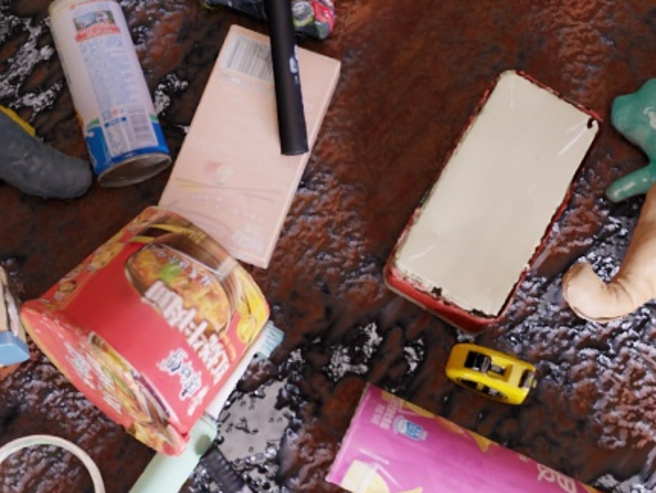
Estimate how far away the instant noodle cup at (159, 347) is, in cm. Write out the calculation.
Endpoints: (22, 304), (182, 452)
Physical size: about 14.0 cm
Size in pixels = sqrt((182 - 22)^2 + (452 - 304)^2) = 218 px
Focal length: about 1400 px
Distance from the camera = focal length * physical size / size in pixels = 1400 * 14.0 / 218 = 89.9 cm
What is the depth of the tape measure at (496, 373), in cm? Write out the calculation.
Endpoints: (450, 353), (534, 387)
Physical size: about 6.0 cm
Size in pixels = sqrt((534 - 450)^2 + (387 - 353)^2) = 91 px
Distance from the camera = focal length * physical size / size in pixels = 1400 * 6.0 / 91 = 92.3 cm
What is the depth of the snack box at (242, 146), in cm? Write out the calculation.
Endpoints: (310, 49), (231, 256)
Physical size: about 15.5 cm
Size in pixels = sqrt((310 - 231)^2 + (256 - 49)^2) = 222 px
Distance from the camera = focal length * physical size / size in pixels = 1400 * 15.5 / 222 = 97.7 cm
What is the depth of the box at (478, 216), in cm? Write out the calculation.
Endpoints: (552, 90), (428, 310)
Physical size: about 17.1 cm
Size in pixels = sqrt((552 - 428)^2 + (310 - 90)^2) = 253 px
Distance from the camera = focal length * physical size / size in pixels = 1400 * 17.1 / 253 = 94.6 cm
